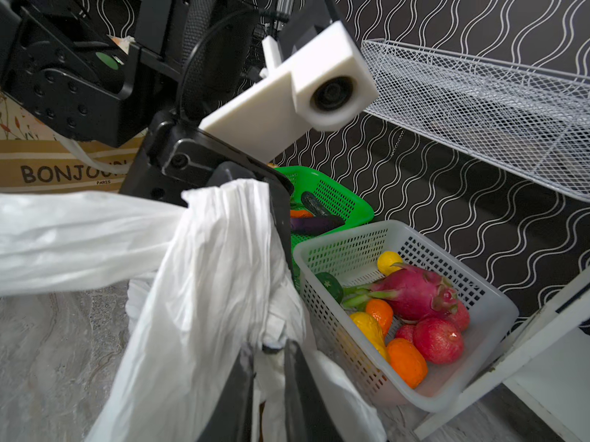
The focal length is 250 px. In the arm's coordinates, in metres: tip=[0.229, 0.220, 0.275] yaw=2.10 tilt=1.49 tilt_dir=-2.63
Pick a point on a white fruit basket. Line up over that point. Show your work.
White fruit basket: at (344, 253)
Going straight down, the gripper lands at: (266, 355)
Gap right in the image ≈ 0.214 m
Gap up in the image ≈ 0.340 m
Image right, in the arm's axes = (cos(yaw), sin(yaw)) = (cos(2.10), sin(2.10)) = (-0.505, 0.863)
Image up, in the arm's axes = (-sin(yaw), cos(yaw)) = (-0.863, -0.505)
Move = gap right * image right + gap up * image up = 0.214 * (-0.505, 0.863) + 0.340 * (-0.863, -0.505) = (-0.401, 0.013) m
Target = tip + move = (0.229, 0.220) + (-0.401, 0.013) = (-0.172, 0.233) m
Length of the move = sqrt((-0.401)^2 + 0.013^2) = 0.401 m
Lined up before the move (within 0.02 m)? 0.401 >= 0.02, so no
